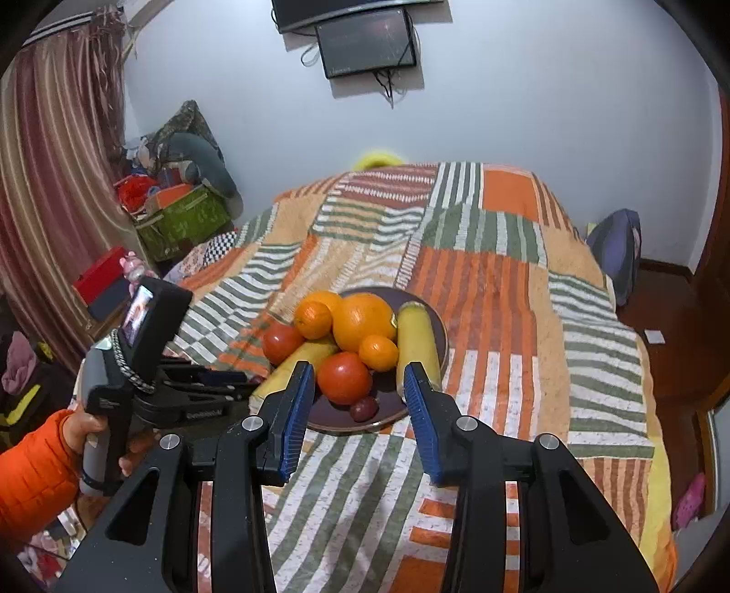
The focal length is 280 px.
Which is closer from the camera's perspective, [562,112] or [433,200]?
[433,200]

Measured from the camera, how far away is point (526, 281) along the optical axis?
1.132ft

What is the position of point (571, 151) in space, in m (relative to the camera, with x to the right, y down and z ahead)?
(0.973, -0.686, 0.860)

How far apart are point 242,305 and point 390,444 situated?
0.33 meters

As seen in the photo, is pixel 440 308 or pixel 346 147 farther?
pixel 346 147

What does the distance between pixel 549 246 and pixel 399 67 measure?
3.230ft

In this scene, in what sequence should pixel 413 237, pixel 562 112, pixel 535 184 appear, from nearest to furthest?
pixel 413 237, pixel 535 184, pixel 562 112

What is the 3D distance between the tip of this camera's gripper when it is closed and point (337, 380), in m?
0.11

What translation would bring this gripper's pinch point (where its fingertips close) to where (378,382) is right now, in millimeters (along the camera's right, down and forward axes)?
(20, 43, 143)

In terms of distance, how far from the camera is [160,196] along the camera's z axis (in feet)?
3.71

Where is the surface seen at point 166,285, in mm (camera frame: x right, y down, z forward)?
(-132, -12, 163)

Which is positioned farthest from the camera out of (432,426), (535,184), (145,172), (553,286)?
(145,172)

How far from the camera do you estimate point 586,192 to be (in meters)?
0.95

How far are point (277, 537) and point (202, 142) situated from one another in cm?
172.7

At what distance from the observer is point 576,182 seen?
37.20 inches

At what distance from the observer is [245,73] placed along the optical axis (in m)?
1.00

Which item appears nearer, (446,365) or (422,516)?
(422,516)

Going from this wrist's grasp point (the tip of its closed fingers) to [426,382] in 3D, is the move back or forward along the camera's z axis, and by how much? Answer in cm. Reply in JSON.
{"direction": "back", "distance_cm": 2.7}

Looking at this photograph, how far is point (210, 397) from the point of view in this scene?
0.637ft

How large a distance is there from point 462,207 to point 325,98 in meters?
1.04

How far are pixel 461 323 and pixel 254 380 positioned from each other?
9.51 inches

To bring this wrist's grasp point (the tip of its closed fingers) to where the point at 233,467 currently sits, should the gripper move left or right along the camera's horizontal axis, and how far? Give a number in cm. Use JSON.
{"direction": "left", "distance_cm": 3.2}

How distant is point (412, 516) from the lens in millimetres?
161

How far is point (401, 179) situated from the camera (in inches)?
22.26

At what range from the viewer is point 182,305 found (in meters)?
0.17

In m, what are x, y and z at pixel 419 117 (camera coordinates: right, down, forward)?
(0.270, -0.808, 1.023)

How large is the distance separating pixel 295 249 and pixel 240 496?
0.48 meters
